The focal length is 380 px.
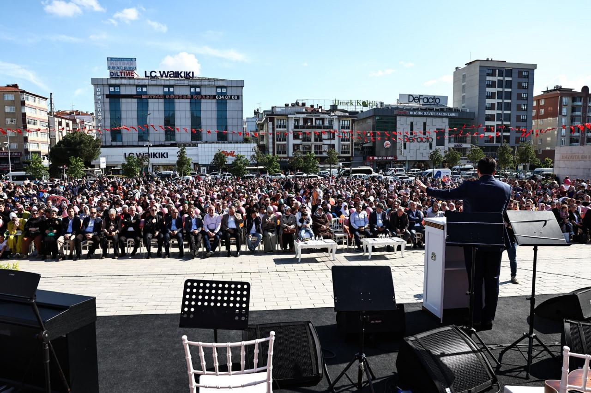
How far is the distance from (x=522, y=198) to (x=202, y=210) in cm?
1380

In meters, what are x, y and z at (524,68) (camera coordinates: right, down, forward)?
(45.58, -25.43, 75.06)

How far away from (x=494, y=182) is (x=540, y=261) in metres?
5.75

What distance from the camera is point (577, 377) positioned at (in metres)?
2.54

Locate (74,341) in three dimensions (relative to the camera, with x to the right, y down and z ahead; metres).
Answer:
(-1.95, 1.28, 3.33)

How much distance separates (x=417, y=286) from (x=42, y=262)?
9.33 metres

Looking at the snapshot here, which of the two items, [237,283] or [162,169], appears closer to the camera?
[237,283]

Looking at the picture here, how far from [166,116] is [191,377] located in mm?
73724

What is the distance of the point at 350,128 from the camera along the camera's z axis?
75.1m

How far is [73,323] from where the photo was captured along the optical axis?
3.27m

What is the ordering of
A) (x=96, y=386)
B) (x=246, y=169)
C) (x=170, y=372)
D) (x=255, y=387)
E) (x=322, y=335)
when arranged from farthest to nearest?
1. (x=246, y=169)
2. (x=322, y=335)
3. (x=170, y=372)
4. (x=96, y=386)
5. (x=255, y=387)

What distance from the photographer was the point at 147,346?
15.6 feet

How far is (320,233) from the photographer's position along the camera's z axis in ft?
37.8

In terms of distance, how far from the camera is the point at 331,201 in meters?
14.8

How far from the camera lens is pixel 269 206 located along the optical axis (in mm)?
11438

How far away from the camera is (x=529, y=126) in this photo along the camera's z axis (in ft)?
254

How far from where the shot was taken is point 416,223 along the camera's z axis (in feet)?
38.7

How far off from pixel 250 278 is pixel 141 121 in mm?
69925

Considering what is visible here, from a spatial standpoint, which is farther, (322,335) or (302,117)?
(302,117)

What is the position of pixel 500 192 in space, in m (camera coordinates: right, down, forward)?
(2.63, -0.05, 4.82)

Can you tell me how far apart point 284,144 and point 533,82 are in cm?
5158

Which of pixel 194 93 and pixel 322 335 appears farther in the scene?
pixel 194 93

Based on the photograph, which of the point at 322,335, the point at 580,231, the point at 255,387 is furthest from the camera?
the point at 580,231
